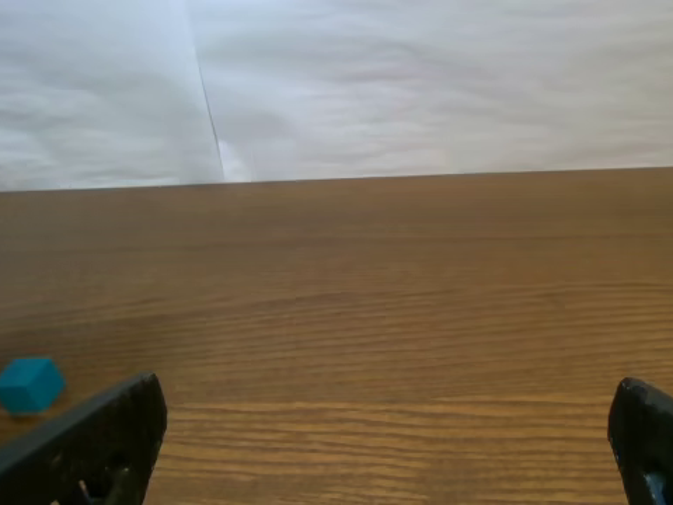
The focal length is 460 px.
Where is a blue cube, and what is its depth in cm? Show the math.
Location: (28, 382)
Opposite edges: (10, 363), (48, 408)
Size in the image = √((48 − 10)² + (408 − 363)²) = 59 px
Actual size ≈ 4.2 cm
Distance from the camera = focal length × actual size / size in the image = 460 × 4.2 / 59 = 32.7 cm
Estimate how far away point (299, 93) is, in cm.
57.7
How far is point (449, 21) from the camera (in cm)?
52.8
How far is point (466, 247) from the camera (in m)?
0.47
